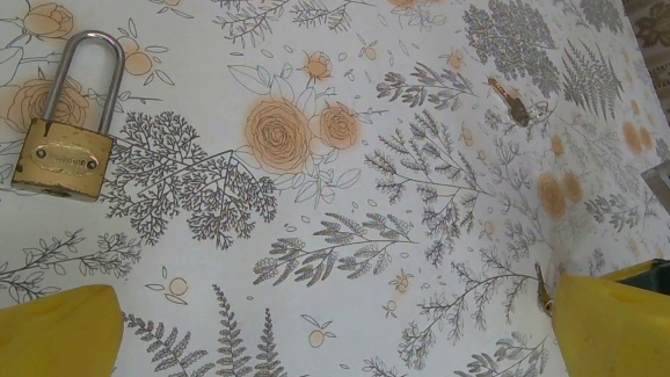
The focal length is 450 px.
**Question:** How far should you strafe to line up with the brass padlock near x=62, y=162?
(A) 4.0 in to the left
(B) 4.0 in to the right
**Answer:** A

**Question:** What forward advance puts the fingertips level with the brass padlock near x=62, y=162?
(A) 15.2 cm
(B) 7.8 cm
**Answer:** B

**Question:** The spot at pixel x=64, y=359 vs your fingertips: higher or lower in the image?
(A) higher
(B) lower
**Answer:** B

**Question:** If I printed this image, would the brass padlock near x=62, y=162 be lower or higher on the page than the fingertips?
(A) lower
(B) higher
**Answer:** B

